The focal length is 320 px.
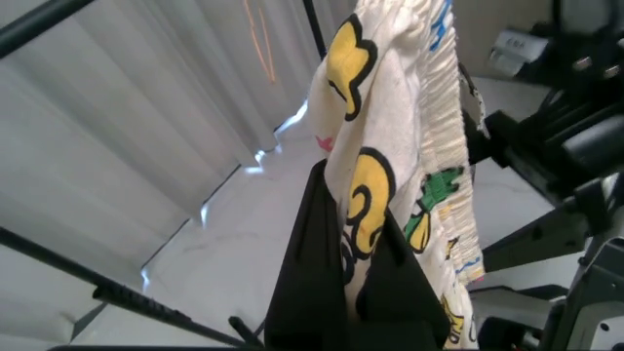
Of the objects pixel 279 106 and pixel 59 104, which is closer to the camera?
pixel 59 104

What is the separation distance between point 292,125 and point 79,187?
3.555ft

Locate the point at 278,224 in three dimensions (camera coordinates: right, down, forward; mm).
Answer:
(-151, 224, 1473)

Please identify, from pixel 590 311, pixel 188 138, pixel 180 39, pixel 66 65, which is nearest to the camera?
pixel 590 311

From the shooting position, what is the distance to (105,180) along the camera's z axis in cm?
126.2

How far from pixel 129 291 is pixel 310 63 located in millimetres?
1505

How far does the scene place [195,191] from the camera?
5.321 ft

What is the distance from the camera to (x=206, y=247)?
151.9 centimetres

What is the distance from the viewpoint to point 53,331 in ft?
4.43

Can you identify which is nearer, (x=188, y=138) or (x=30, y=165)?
(x=30, y=165)

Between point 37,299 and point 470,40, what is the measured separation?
2.24m

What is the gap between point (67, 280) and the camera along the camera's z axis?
1322mm

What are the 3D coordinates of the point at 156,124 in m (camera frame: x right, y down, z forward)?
(-0.654, -0.222, 1.331)

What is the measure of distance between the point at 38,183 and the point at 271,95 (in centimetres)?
108.4

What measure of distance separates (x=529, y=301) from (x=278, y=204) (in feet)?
3.47

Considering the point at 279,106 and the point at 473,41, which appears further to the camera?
the point at 279,106

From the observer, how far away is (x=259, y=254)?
4.612 ft

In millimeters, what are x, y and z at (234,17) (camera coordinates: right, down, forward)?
(-337, -705, 1387)

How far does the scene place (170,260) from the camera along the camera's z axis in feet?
5.01

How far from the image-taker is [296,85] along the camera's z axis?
1845mm

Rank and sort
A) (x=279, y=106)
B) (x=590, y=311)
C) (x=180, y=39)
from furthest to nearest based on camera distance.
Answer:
(x=279, y=106), (x=180, y=39), (x=590, y=311)

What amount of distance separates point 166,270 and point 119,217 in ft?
1.09

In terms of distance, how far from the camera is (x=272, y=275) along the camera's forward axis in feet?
4.34
